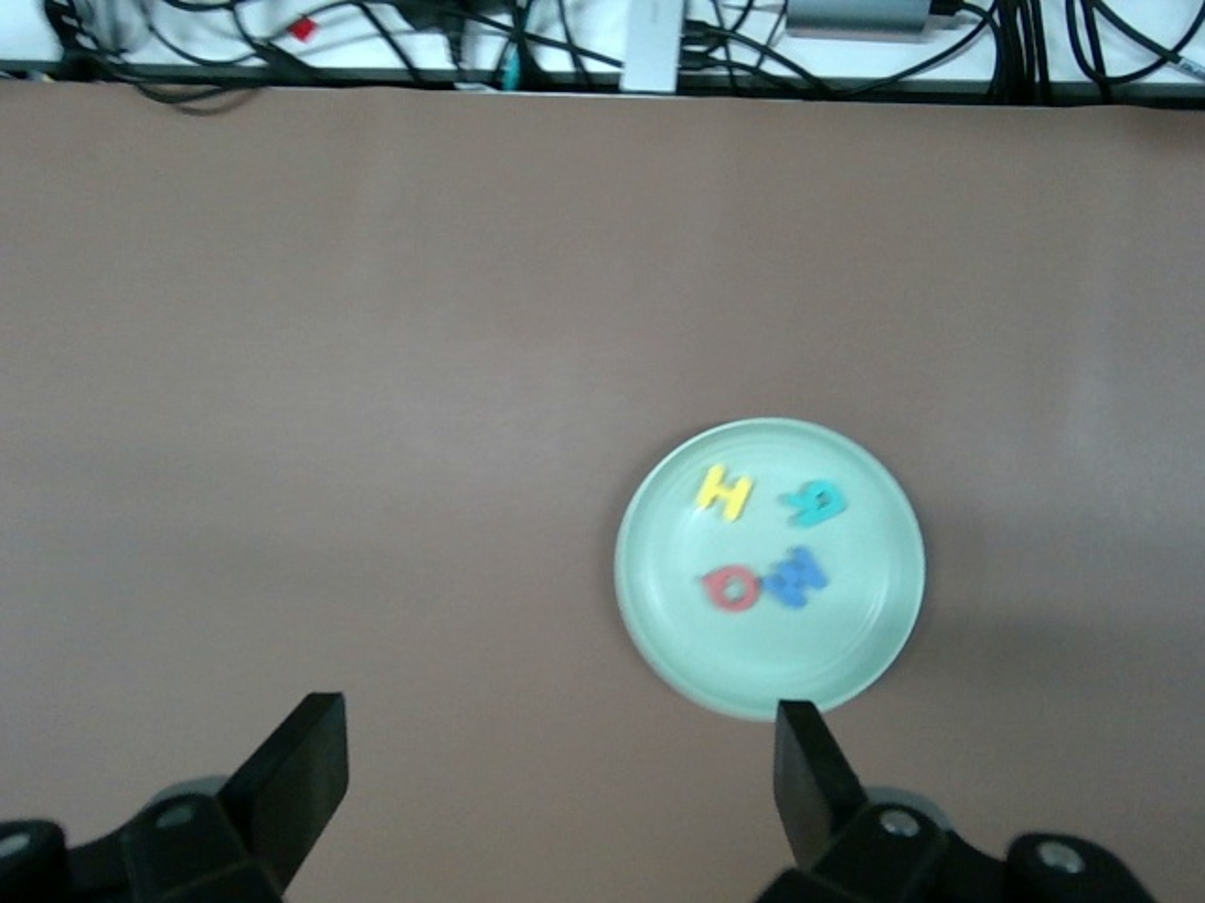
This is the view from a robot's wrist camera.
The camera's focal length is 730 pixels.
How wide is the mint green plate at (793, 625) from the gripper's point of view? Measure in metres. About 0.201 metres, judging by the image.
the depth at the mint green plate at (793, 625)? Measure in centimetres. 50.1 centimetres, roughly.
